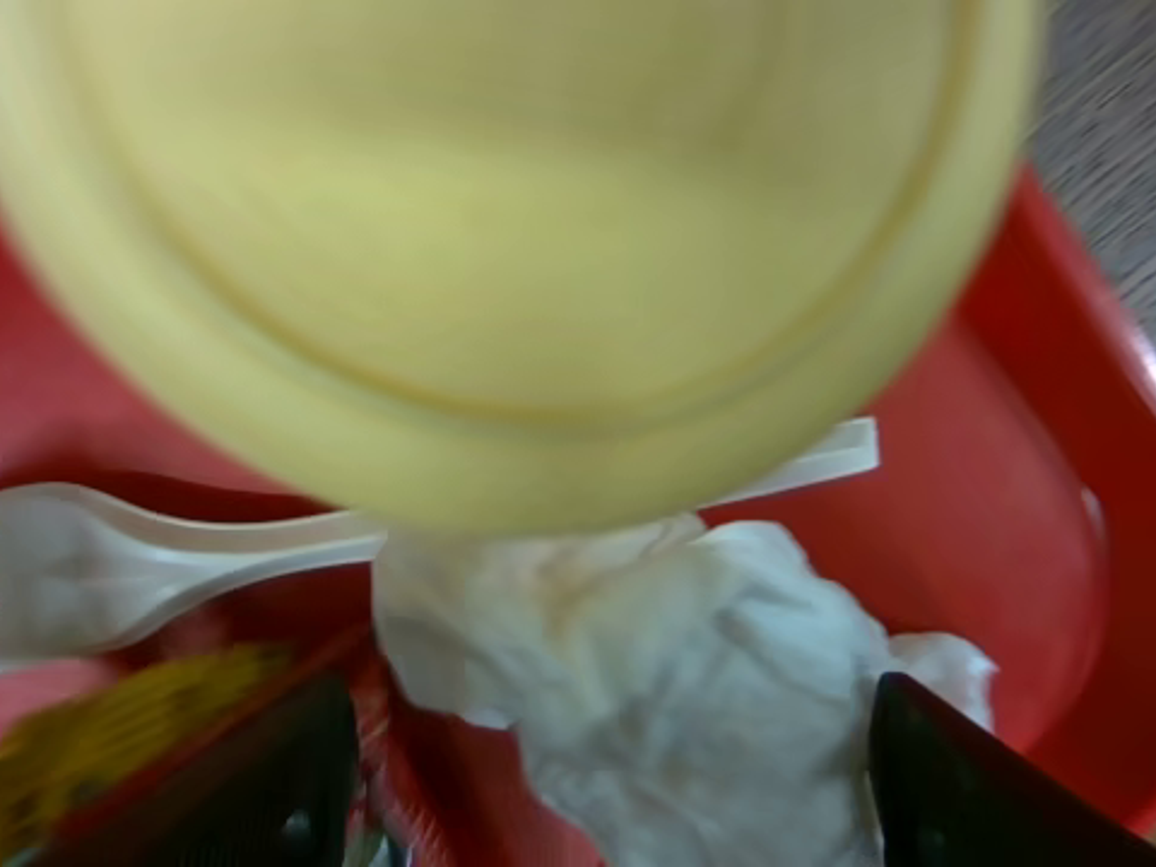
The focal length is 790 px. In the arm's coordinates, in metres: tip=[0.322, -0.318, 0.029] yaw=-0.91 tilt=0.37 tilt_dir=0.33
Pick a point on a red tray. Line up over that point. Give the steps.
Red tray: pixel (1039, 533)
Spot straight below the gripper: (612, 712)
Gap right in the image ≈ 0.082 m
Gap up in the image ≈ 0.012 m
Image right, in the arm's axes = (cos(yaw), sin(yaw)) = (cos(-0.91), sin(-0.91)) = (0.614, -0.790)
Image up, in the arm's axes = (-sin(yaw), cos(yaw)) = (0.790, 0.614)
Move = gap right × image right + gap up × image up = 0.082 × (0.614, -0.790) + 0.012 × (0.790, 0.614) = (0.060, -0.057) m
Target = tip + move = (0.322, -0.318) + (0.060, -0.057) = (0.382, -0.375) m
Length of the move = √(0.060² + (-0.057)²) = 0.083 m
Lined up before moving (within 0.02 m)? 0.083 ≥ 0.02, so no
